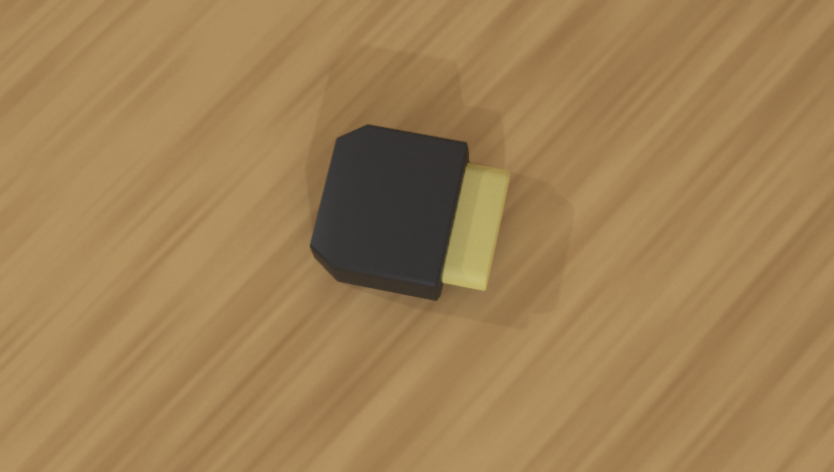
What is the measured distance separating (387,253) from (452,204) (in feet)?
0.057

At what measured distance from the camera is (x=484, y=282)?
0.998 feet

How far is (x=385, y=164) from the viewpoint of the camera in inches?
12.18

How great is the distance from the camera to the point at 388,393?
306 millimetres

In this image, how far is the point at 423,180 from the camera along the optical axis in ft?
1.010

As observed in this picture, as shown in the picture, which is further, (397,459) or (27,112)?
(27,112)

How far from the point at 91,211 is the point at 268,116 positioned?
0.044 m

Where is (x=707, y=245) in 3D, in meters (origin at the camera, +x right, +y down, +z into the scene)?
(0.062, 0.002, 0.313)

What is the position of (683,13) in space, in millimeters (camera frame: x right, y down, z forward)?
(60, -51, 330)

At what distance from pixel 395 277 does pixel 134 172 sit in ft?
0.220

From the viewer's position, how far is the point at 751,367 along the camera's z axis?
0.997 ft

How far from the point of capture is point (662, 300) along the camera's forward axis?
310 mm

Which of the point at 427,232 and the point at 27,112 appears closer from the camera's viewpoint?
the point at 427,232

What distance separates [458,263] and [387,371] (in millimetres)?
28

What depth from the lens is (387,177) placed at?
1.012 ft

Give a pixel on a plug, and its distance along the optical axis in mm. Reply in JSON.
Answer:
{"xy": [407, 213], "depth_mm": 306}

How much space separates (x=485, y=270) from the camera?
304 millimetres
